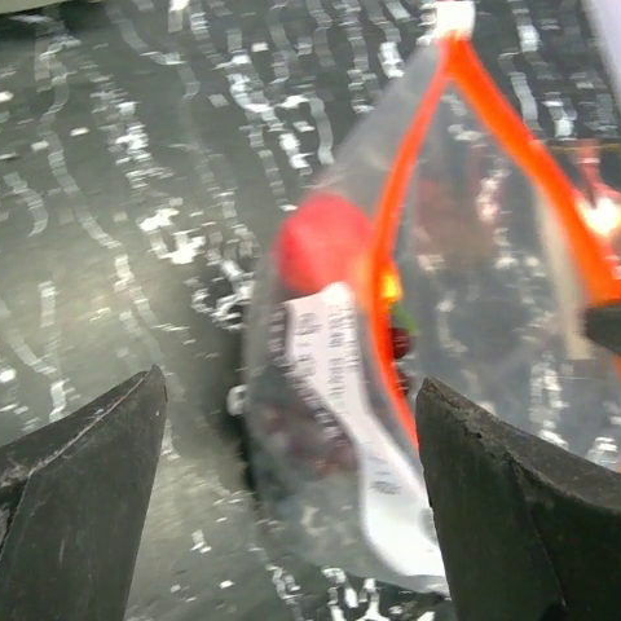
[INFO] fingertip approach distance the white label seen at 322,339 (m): 0.06
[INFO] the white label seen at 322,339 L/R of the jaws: right
